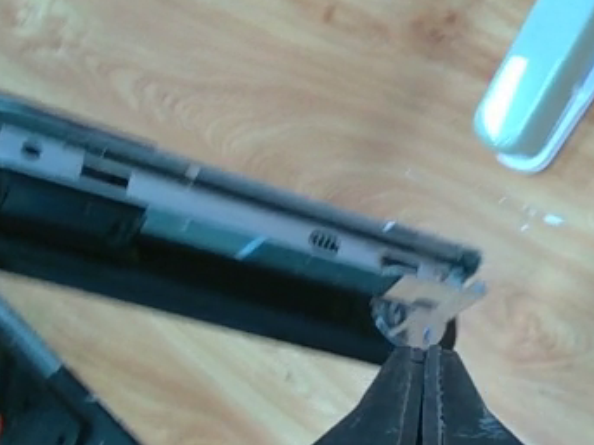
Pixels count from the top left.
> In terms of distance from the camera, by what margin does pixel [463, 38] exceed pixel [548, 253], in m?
About 0.059 meters
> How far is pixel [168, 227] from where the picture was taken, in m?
About 0.177 meters
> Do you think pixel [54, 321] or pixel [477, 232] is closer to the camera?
Pixel [477, 232]
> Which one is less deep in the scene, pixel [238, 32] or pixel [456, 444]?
Pixel [456, 444]
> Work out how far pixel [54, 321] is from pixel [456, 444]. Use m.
About 0.436 meters
